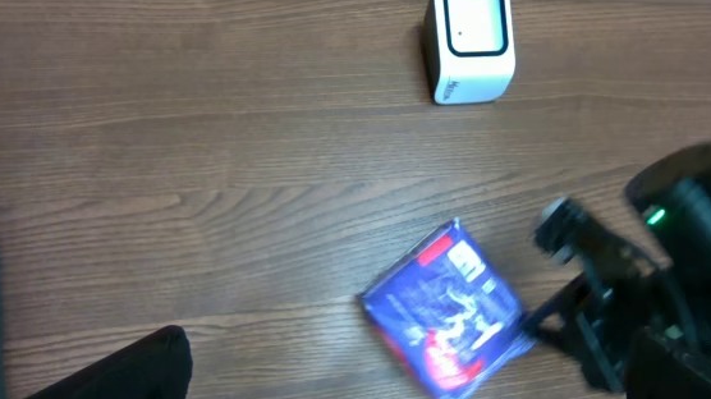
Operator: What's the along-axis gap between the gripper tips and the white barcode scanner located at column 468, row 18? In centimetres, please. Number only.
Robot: 42
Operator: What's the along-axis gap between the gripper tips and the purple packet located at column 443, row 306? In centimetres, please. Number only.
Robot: 21
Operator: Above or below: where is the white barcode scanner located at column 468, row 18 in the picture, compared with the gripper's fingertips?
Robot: above
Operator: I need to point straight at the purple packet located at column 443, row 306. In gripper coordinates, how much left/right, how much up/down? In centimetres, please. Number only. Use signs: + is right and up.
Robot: +4, -17
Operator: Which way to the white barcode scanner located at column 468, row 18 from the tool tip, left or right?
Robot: right
